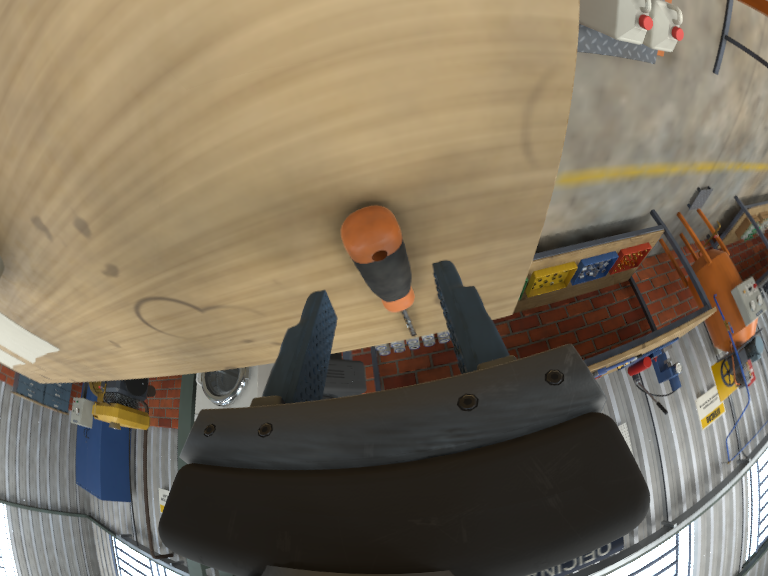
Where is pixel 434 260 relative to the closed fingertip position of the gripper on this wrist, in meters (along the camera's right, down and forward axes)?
(0.039, -0.023, 0.064)

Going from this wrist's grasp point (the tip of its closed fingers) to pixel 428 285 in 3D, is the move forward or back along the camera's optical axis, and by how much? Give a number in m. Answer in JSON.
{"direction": "forward", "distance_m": 0.094}

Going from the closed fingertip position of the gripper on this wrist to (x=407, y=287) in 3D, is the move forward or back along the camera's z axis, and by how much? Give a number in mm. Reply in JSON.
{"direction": "forward", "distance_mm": 45}

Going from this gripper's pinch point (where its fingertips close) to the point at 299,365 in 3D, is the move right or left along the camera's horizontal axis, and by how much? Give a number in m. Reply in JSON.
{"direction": "left", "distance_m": 0.031}

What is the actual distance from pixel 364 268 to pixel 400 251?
0.88 inches

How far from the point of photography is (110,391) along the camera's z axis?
1.62 m

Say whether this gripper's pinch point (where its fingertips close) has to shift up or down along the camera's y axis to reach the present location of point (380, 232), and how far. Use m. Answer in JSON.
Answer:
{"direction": "up", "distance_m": 0.030}

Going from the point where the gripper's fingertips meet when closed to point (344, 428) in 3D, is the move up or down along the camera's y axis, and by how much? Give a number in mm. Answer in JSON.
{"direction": "down", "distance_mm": 30}

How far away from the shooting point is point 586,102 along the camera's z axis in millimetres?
858

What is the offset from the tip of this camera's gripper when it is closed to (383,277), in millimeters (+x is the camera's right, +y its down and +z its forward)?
(1, -8, 20)

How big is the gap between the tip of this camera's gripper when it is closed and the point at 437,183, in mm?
68

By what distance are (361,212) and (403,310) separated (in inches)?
4.68

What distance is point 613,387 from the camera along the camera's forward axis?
1.72m

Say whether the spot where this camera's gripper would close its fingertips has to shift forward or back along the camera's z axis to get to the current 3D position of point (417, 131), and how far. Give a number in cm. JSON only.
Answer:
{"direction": "back", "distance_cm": 2.9}

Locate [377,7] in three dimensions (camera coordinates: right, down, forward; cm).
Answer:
(-0.2, -10.5, 7.4)

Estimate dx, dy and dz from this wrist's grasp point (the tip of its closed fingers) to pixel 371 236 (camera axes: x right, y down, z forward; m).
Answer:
(-0.005, -0.028, -0.008)

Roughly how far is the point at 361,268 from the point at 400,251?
24 millimetres

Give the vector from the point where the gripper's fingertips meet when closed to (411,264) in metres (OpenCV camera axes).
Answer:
(0.022, -0.020, 0.065)

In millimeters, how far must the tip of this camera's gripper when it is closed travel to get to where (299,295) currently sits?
107

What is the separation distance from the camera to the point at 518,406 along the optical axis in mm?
53
